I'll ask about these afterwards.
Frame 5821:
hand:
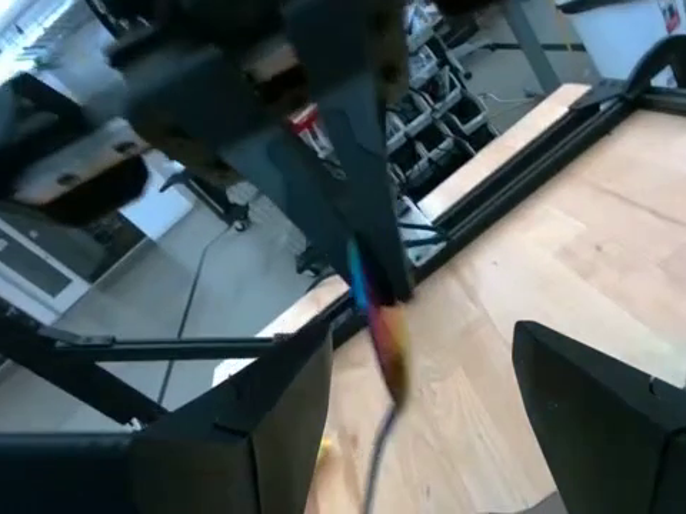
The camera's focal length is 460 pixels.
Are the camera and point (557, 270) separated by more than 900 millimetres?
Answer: nope
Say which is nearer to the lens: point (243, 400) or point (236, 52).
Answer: point (243, 400)
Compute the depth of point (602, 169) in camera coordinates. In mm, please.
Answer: about 502 millimetres
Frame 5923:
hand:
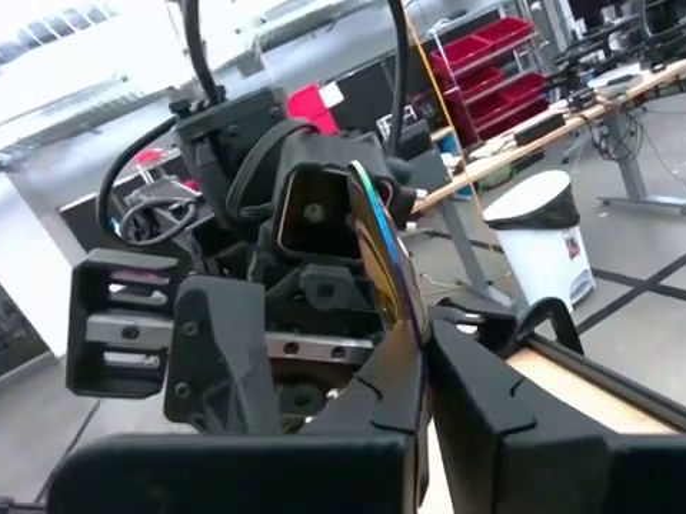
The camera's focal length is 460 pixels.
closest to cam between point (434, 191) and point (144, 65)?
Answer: point (434, 191)
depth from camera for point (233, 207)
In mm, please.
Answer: about 246 millimetres
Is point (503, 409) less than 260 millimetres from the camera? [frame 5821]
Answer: nope
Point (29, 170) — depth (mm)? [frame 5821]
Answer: about 140 millimetres
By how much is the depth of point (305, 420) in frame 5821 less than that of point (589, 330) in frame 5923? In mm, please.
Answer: 1946 millimetres
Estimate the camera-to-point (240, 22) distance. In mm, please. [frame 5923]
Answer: about 4409 millimetres
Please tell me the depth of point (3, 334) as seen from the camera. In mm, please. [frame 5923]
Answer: about 4832 millimetres
